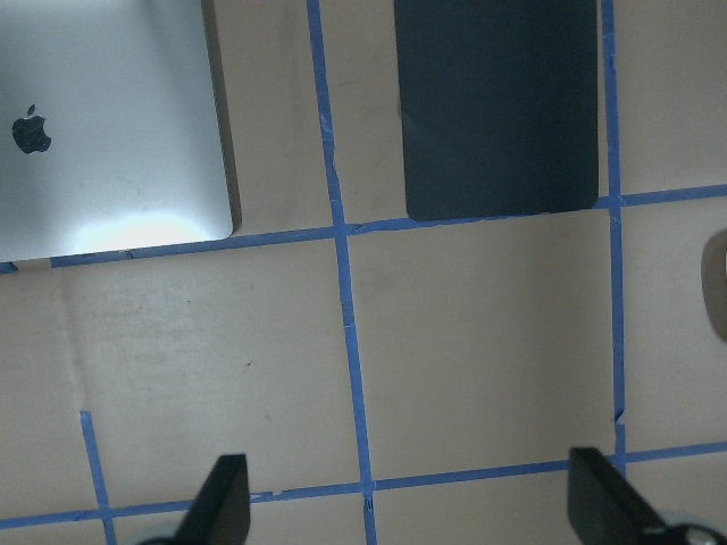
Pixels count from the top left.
Question: Which object lies further away from the lens, pixel (x=127, y=43) or pixel (x=34, y=471)?
a. pixel (x=127, y=43) b. pixel (x=34, y=471)
Answer: b

Question: How far from pixel (x=75, y=140) is pixel (x=34, y=471)?
a. 19.2 cm b. 30.5 cm
Answer: b

Question: If you measured straight from pixel (x=127, y=43) to pixel (x=140, y=273) with a ruler, what would you get?
a. 8.9 cm b. 4.3 cm c. 18.6 cm
Answer: c

Question: distance camera pixel (x=657, y=353)
a. 47.6 cm b. 80.3 cm
Answer: a

Question: Tell me the distance from the camera to pixel (x=75, y=140).
a. 122.7 cm b. 86.5 cm c. 42.9 cm d. 60.9 cm
Answer: c

Question: Need depth of pixel (x=140, y=273) from the camera.
a. 5.7 cm b. 45.5 cm c. 11.4 cm d. 22.7 cm
Answer: b

Question: Give the depth of pixel (x=409, y=228) relative to the camera.
a. 45.2 cm b. 21.0 cm c. 97.5 cm
Answer: a

Question: Range to pixel (x=469, y=190)?
a. 91.3 cm b. 130.7 cm c. 44.6 cm d. 63.8 cm
Answer: c

